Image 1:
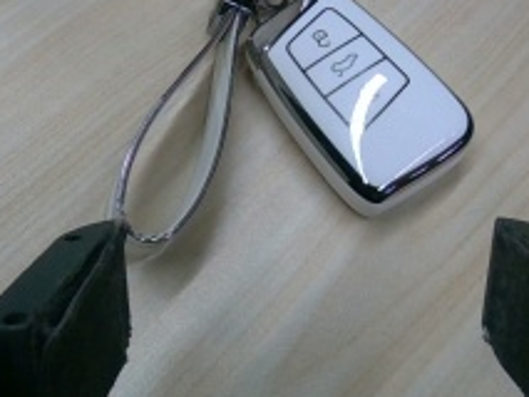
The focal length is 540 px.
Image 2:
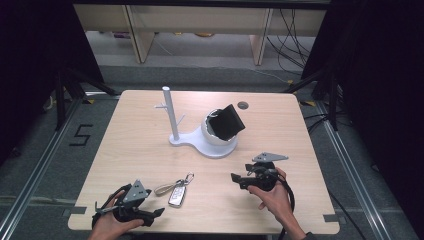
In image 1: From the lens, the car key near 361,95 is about 14.2 centimeters away.
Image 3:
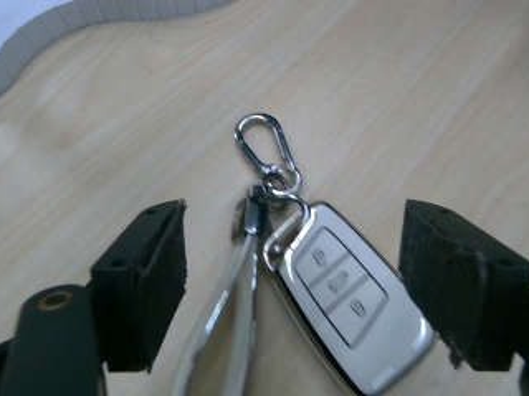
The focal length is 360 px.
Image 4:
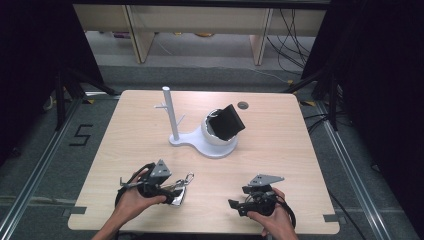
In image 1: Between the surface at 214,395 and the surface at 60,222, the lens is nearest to the surface at 214,395.
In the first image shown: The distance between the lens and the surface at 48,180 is 14.8 centimeters.
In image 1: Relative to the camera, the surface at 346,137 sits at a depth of 13.8 centimeters.
